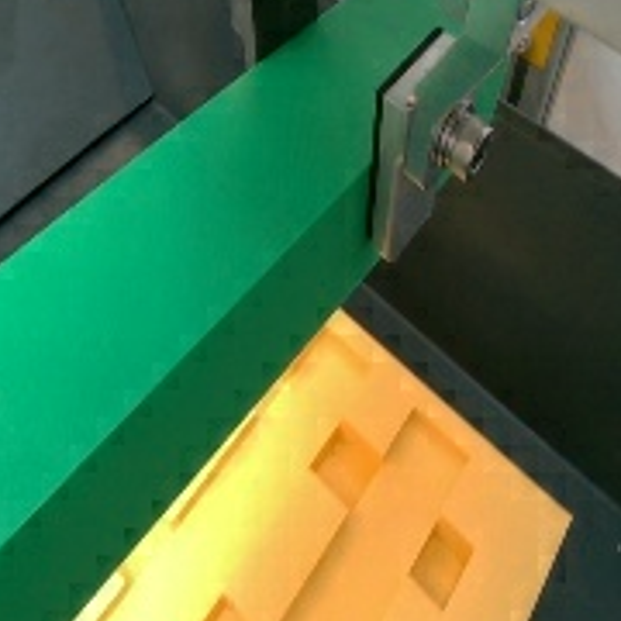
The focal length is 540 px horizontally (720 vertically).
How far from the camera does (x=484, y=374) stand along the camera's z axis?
0.399 m

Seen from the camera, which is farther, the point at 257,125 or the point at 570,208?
the point at 570,208

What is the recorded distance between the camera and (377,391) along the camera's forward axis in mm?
344

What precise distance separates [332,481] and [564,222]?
7.20 inches

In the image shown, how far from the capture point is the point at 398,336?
1.393ft

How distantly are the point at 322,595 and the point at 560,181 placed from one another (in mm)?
221

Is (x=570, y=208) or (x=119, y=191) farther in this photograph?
(x=570, y=208)

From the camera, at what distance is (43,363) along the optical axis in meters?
0.091

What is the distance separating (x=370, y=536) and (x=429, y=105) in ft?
0.806

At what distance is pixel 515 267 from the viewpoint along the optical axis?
34.8 cm

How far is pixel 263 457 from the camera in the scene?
335mm

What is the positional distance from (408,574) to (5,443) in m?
0.250

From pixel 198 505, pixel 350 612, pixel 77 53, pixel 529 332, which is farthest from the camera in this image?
pixel 77 53

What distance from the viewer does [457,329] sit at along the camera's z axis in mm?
400

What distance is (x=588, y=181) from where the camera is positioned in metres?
0.296

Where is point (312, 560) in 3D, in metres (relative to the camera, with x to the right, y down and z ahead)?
(0.001, 0.102, 0.298)

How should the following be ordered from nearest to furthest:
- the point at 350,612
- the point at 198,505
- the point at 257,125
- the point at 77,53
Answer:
the point at 257,125
the point at 350,612
the point at 198,505
the point at 77,53

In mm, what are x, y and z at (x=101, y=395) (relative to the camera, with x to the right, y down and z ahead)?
(-35, 10, 89)

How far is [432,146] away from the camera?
0.351 feet

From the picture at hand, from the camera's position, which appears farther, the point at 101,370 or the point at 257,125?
the point at 257,125

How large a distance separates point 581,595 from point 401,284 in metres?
0.195

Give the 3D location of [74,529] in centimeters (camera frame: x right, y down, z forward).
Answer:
(-4.0, 2.8, 9.1)
